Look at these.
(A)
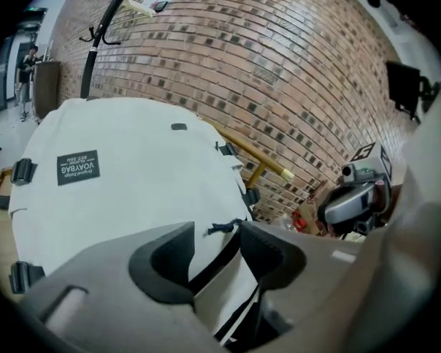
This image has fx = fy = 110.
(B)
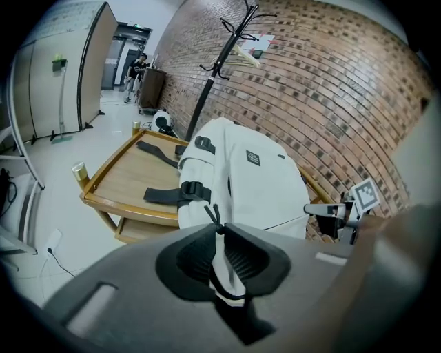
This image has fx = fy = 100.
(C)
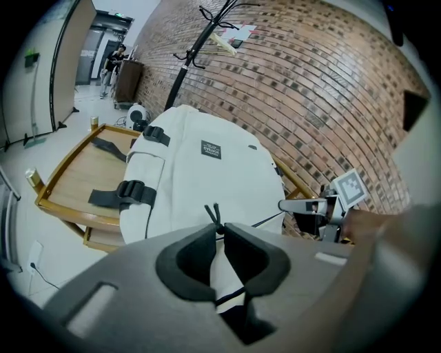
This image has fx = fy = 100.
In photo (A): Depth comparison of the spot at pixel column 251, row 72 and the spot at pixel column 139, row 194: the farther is the spot at pixel column 251, row 72.
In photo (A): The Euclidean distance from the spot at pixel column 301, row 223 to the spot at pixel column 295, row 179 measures 31.7 centimeters.
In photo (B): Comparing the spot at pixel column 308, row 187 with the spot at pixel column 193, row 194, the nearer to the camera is the spot at pixel column 193, row 194.
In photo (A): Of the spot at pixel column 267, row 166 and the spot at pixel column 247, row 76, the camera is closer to the spot at pixel column 267, row 166.
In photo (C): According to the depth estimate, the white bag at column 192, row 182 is 14.8 centimeters from the camera.
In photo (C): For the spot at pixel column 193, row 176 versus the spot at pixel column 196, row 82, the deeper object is the spot at pixel column 196, row 82.
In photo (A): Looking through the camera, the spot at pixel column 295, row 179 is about 68.1 centimeters away.
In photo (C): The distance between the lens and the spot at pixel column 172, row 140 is 19.0 centimeters.
